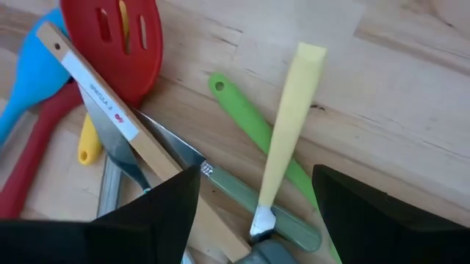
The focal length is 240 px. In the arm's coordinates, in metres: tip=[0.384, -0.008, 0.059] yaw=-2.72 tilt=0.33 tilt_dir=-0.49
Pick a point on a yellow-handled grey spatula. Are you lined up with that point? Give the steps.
Yellow-handled grey spatula: pixel (290, 125)
Going straight down, the gripper lands at: (266, 153)
Error right in the picture ~ 0.015 m
Error up in the picture ~ 0.019 m
Picture right, in the arm's axes = (cos(yaw), sin(yaw)) = (cos(-2.72), sin(-2.72)) = (-0.912, -0.409)
Picture up, in the arm's axes = (-sin(yaw), cos(yaw)) = (0.409, -0.912)
Move = error right * picture right + error up * picture up = 0.015 * (-0.912, -0.409) + 0.019 * (0.409, -0.912) = (-0.006, -0.023) m
Target = tip + move = (0.384, -0.008) + (-0.006, -0.023) = (0.378, -0.031) m
Length of the move = sqrt((-0.006)**2 + (-0.023)**2) = 0.024 m
Lined up (within 0.02 m)? 0.024 >= 0.02, so no
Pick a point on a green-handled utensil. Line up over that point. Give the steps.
Green-handled utensil: pixel (246, 121)
Going straight down, the gripper lands at: (266, 153)
Error right in the picture ~ -0.016 m
Error up in the picture ~ 0.020 m
Picture right, in the arm's axes = (cos(yaw), sin(yaw)) = (cos(-2.72), sin(-2.72)) = (-0.912, -0.409)
Picture up, in the arm's axes = (-sin(yaw), cos(yaw)) = (0.409, -0.912)
Move = error right * picture right + error up * picture up = -0.016 * (-0.912, -0.409) + 0.020 * (0.409, -0.912) = (0.023, -0.012) m
Target = tip + move = (0.384, -0.008) + (0.023, -0.012) = (0.407, -0.020) m
Length of the move = sqrt(0.023**2 + (-0.012)**2) = 0.026 m
Lined up to begin with (within 0.02 m)? 0.026 >= 0.02, so no
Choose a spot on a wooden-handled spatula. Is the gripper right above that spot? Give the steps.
Wooden-handled spatula: pixel (111, 110)
Going straight down, the gripper lands at: (266, 153)
Error right in the picture ~ -0.108 m
Error up in the picture ~ 0.028 m
Picture right, in the arm's axes = (cos(yaw), sin(yaw)) = (cos(-2.72), sin(-2.72)) = (-0.912, -0.409)
Picture up, in the arm's axes = (-sin(yaw), cos(yaw)) = (0.409, -0.912)
Move = error right * picture right + error up * picture up = -0.108 * (-0.912, -0.409) + 0.028 * (0.409, -0.912) = (0.110, 0.019) m
Target = tip + move = (0.384, -0.008) + (0.110, 0.019) = (0.494, 0.011) m
Length of the move = sqrt(0.110**2 + 0.019**2) = 0.112 m
Lined up (within 0.02 m)? 0.112 >= 0.02, so no
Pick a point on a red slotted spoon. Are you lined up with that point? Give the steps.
Red slotted spoon: pixel (121, 44)
Going straight down, the gripper lands at: (266, 153)
Error right in the picture ~ -0.105 m
Error up in the picture ~ 0.076 m
Picture right, in the arm's axes = (cos(yaw), sin(yaw)) = (cos(-2.72), sin(-2.72)) = (-0.912, -0.409)
Picture up, in the arm's axes = (-sin(yaw), cos(yaw)) = (0.409, -0.912)
Move = error right * picture right + error up * picture up = -0.105 * (-0.912, -0.409) + 0.076 * (0.409, -0.912) = (0.127, -0.026) m
Target = tip + move = (0.384, -0.008) + (0.127, -0.026) = (0.511, -0.034) m
Length of the move = sqrt(0.127**2 + (-0.026)**2) = 0.130 m
Lined up (within 0.02 m)? 0.130 >= 0.02, so no
